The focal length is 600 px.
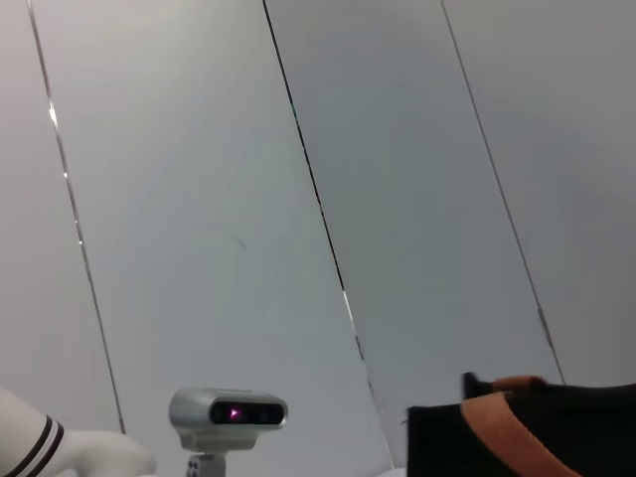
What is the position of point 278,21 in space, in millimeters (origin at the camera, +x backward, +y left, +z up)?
(-1072, 81, 387)

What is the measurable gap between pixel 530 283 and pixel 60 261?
0.62 m

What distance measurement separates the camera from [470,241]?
31.32 inches

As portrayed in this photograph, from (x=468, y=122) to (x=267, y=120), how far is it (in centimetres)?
38.8

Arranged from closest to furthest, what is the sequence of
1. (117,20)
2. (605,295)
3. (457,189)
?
(605,295) → (457,189) → (117,20)

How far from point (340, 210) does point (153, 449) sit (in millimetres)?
463

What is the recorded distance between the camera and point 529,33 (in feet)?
2.25

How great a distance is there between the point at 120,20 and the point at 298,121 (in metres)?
0.33

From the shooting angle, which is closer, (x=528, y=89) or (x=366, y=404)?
(x=528, y=89)

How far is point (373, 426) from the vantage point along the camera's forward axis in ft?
3.31

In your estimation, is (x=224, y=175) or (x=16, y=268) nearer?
(x=16, y=268)

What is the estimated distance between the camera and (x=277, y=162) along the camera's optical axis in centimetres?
102.7

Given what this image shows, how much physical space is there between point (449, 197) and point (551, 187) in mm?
151

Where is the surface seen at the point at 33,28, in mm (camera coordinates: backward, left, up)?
(-889, 427, 310)

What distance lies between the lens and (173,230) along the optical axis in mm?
918

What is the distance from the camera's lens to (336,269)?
1.04 meters

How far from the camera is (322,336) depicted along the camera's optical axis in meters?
1.00

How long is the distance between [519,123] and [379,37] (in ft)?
0.89

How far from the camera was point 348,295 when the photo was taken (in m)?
1.02

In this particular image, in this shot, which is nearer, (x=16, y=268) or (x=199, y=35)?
(x=16, y=268)

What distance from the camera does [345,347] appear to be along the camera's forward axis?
39.96 inches

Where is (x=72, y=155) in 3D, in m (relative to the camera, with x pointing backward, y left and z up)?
(-0.873, 0.363, 0.121)

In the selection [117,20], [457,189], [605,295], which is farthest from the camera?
[117,20]
